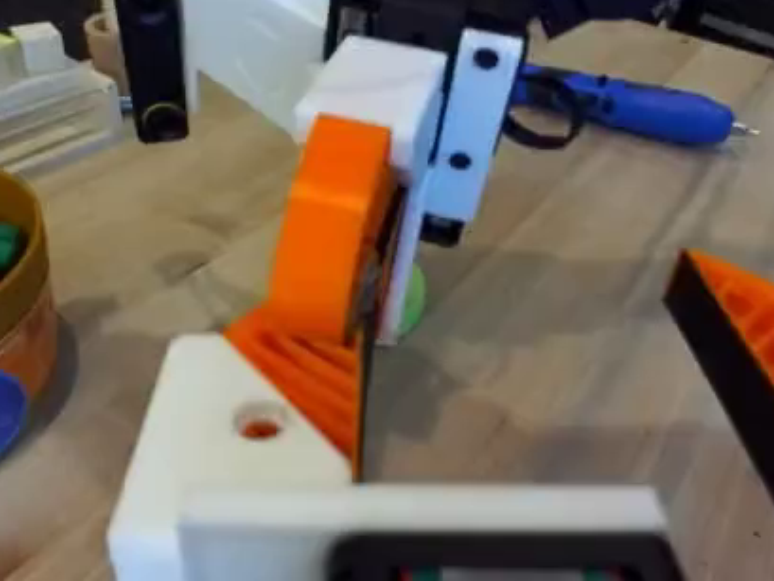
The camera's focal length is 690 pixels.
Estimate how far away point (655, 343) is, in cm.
41.9
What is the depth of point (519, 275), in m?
0.463
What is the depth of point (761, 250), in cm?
50.7
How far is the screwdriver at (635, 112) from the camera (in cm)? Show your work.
Actual span ~ 4.1 cm
Opposite edges: (632, 130), (641, 84)
Span in pixels = sqrt((641 - 632)**2 + (130 - 84)**2) = 47 px
Distance from the camera = focal length * actual span / span in pixels = 690 * 4.1 / 47 = 60.2 cm
